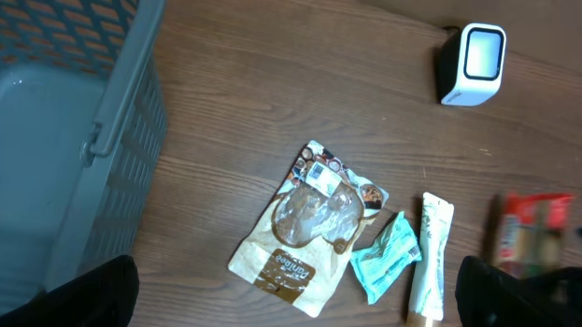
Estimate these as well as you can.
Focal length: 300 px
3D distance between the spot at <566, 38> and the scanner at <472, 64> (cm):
24.0
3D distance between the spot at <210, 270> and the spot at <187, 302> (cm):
5.2
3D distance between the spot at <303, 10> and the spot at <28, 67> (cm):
43.7
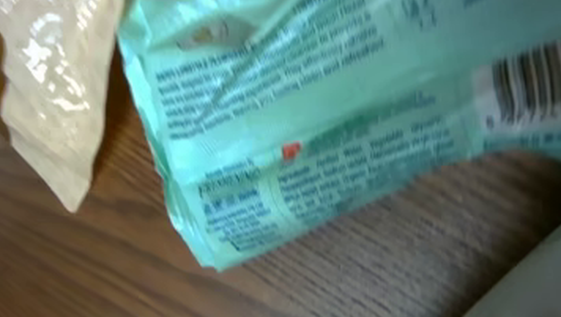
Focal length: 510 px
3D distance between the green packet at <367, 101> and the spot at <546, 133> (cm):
3.3
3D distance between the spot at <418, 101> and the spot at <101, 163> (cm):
13.1
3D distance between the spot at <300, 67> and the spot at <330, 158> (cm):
2.1
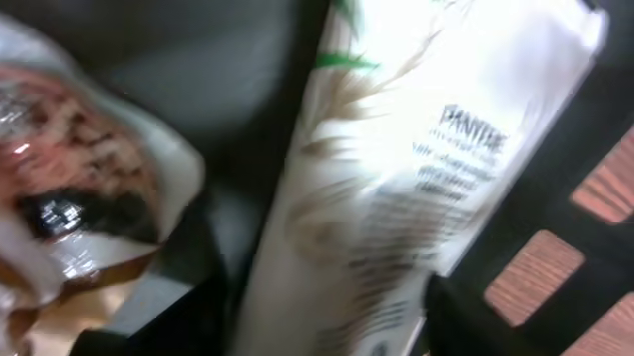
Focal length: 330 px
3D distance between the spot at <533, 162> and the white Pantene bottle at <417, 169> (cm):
4.1
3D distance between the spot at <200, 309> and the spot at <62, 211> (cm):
3.7
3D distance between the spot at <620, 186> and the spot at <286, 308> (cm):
9.0
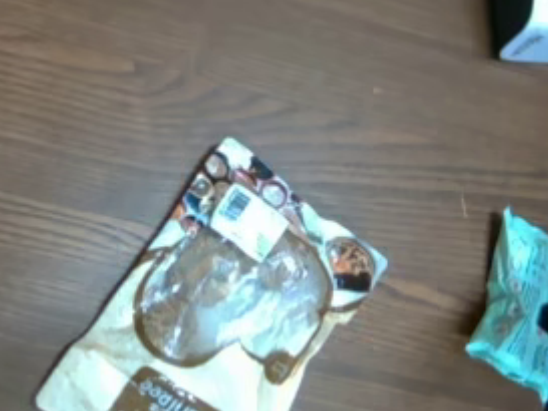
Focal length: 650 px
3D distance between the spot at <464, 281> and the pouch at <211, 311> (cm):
22.0
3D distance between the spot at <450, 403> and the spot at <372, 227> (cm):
14.9
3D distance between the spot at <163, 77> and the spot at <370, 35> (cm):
18.4
